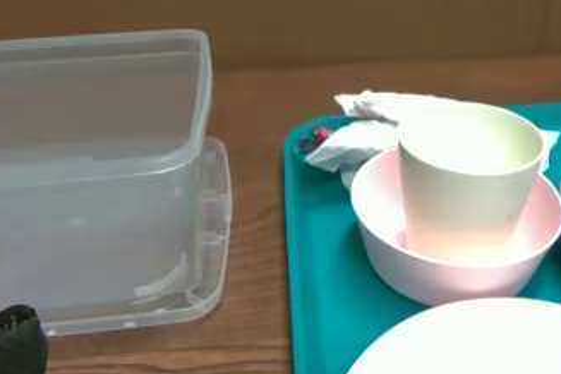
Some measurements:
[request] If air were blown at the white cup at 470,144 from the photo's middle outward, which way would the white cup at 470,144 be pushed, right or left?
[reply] Right.
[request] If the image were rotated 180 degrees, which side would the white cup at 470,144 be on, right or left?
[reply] Left.
